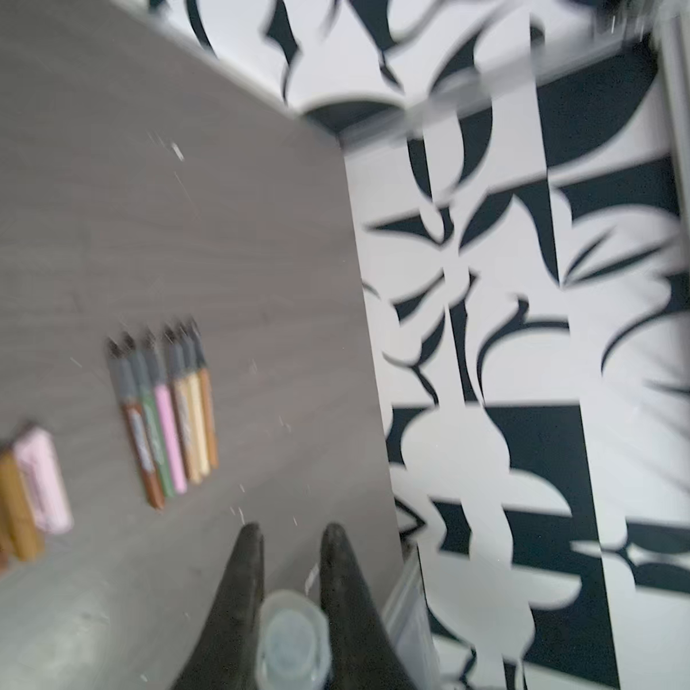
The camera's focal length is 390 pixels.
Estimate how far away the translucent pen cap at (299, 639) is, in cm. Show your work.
Actual size: about 1.1 cm
Edge pixels: (257, 639), (329, 639)
Size in pixels = 329 - 257 = 72 px
Distance = focal length * actual size / size in pixels = 390 * 1.1 / 72 = 6.0 cm
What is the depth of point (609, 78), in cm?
53.6
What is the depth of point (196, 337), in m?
0.355
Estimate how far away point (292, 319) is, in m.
0.494
